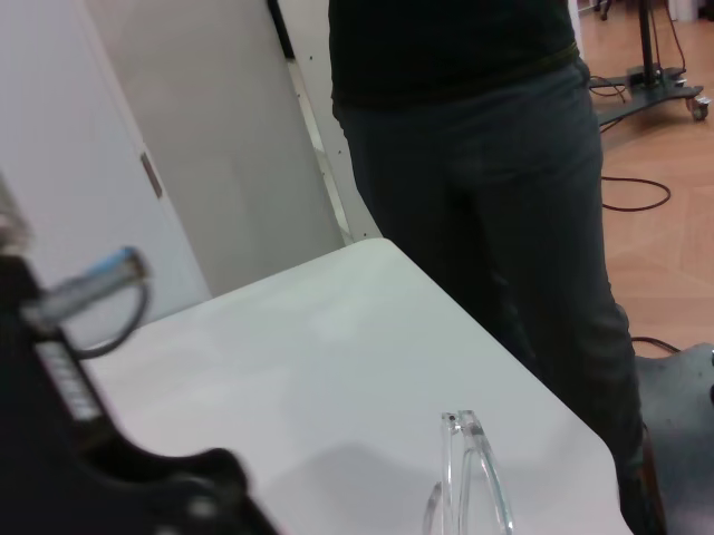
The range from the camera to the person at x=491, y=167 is 84.3 cm.
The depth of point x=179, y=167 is 157.3 cm.
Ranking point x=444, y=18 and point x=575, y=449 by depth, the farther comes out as point x=444, y=18.
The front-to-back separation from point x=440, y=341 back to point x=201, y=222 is 113.2 cm.
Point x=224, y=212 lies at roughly 165.0 cm from the camera.
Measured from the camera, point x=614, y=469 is 35.5 cm away.
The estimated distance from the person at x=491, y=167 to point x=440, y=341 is 40.1 cm.
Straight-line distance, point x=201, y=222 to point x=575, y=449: 136.5 cm.
